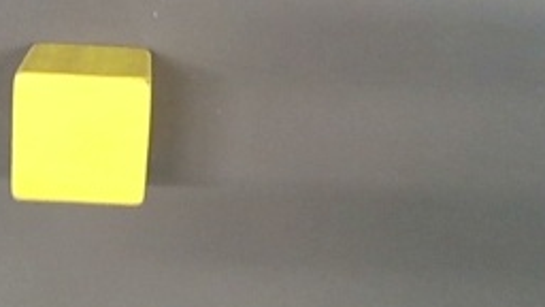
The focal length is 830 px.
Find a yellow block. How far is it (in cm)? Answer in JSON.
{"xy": [81, 124], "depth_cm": 30.0}
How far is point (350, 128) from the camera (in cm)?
34.9
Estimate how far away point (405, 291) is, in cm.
36.7
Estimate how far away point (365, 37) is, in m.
0.339
